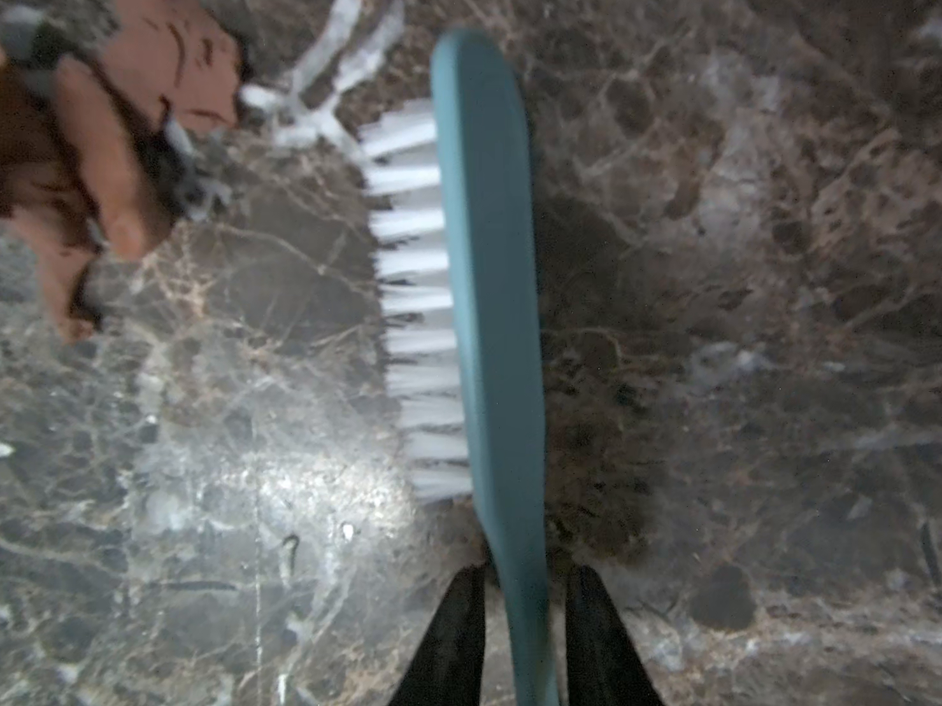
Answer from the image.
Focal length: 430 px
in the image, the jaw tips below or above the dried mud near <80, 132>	below
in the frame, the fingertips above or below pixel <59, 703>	above
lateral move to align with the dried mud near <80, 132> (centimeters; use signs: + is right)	-8.6
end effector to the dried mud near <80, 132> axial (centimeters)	2.8
